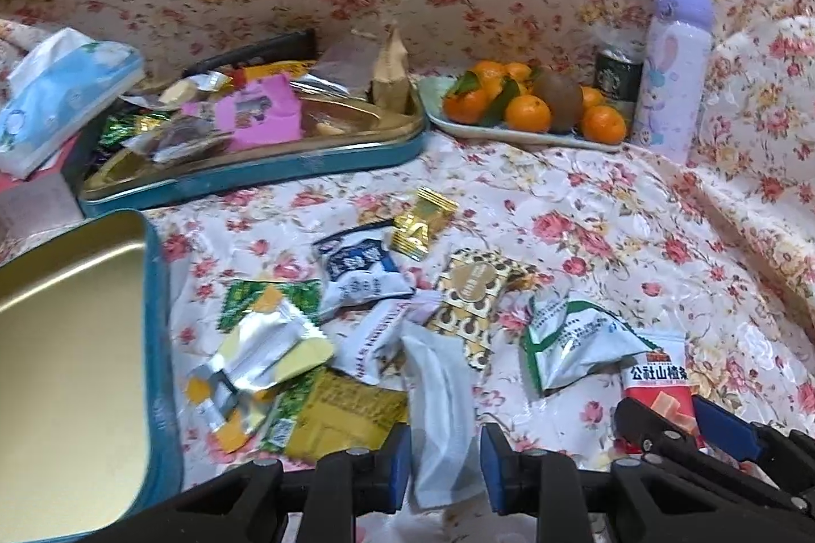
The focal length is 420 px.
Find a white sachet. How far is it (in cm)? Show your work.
Position in the image: (446, 475)
Endpoints: (408, 415), (474, 409)
Size in the image = √((474 − 408)² + (415 − 409)²) = 66 px
True size ≈ 2.8 cm
Distance = focal length × true size ÷ size in the image = 420 × 2.8 ÷ 66 = 17.8 cm
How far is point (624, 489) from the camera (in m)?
0.081
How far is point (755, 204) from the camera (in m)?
0.300
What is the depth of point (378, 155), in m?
0.287
